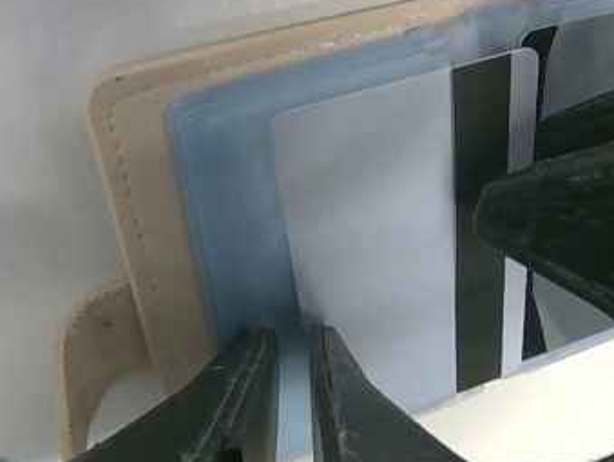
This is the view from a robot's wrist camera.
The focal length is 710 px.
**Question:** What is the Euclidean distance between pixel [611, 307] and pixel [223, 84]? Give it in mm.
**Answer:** 77

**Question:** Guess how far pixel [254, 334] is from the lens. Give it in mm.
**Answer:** 131

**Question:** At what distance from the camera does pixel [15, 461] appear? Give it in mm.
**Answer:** 141

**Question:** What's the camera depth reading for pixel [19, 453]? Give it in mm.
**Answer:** 141

